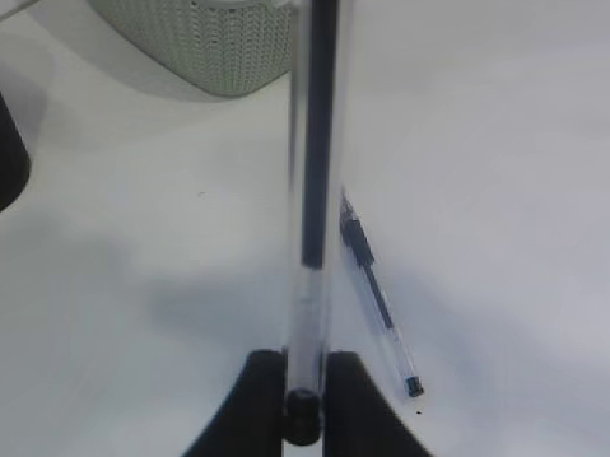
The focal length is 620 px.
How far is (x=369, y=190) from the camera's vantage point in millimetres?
414

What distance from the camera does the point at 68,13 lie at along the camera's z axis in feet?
1.609

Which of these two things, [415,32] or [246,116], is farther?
[415,32]

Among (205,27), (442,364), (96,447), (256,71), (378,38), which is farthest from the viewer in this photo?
(378,38)

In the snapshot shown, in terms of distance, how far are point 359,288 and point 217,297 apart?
8.4cm

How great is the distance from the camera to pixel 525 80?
19.11 inches

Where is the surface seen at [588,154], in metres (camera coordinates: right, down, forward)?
(0.199, -0.052, 0.447)

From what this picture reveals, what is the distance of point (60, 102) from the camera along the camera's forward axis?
43.8 cm

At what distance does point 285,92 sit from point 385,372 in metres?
0.221

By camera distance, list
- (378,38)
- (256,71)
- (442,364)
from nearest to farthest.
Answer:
(442,364) → (256,71) → (378,38)

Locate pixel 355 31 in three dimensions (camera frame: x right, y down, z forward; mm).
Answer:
(40, -157, 501)

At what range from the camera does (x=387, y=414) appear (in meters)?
0.093

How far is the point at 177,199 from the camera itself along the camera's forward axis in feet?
1.307

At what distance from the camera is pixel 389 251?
38.8 centimetres

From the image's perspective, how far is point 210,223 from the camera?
1.279 feet

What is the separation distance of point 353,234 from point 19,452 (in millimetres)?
214

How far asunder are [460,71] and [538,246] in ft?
0.523

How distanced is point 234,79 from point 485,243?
0.200 meters

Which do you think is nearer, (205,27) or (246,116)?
(205,27)

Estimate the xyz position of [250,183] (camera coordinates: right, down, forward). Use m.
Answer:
(-0.036, -0.029, 0.409)

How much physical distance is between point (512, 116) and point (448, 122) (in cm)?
4.9

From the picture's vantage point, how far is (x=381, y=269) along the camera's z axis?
380mm
